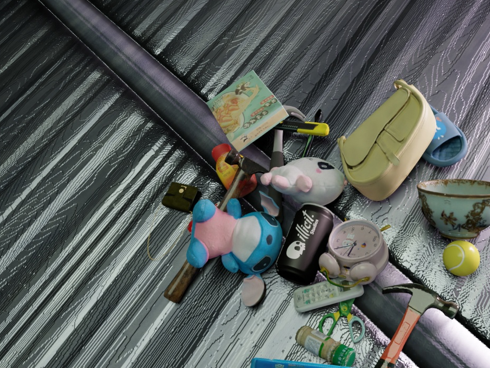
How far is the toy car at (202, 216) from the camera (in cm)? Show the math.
Opposite edges: (211, 201), (188, 230)
Physical span ~ 8.1 cm
Span in pixels = sqrt((211 - 188)**2 + (230 - 201)**2) = 37 px
Focal length ~ 480 px
Distance from the camera = focal length * physical span / span in pixels = 480 * 8.1 / 37 = 105.1 cm
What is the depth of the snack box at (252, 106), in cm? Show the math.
Opposite edges: (221, 128), (272, 92)
Physical span ~ 14.7 cm
Span in pixels = sqrt((272 - 221)**2 + (128 - 92)**2) = 62 px
Distance from the camera = focal length * physical span / span in pixels = 480 * 14.7 / 62 = 113.8 cm
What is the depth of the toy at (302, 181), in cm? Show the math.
Opposite edges: (273, 167), (335, 200)
Physical span ~ 14.2 cm
Span in pixels = sqrt((335 - 273)**2 + (200 - 167)**2) = 70 px
Distance from the camera = focal length * physical span / span in pixels = 480 * 14.2 / 70 = 97.4 cm
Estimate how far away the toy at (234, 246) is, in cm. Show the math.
Opposite edges: (274, 216), (242, 302)
Physical span ~ 17.9 cm
Span in pixels = sqrt((274 - 242)**2 + (302 - 216)**2) = 92 px
Distance from the camera = focal length * physical span / span in pixels = 480 * 17.9 / 92 = 93.4 cm
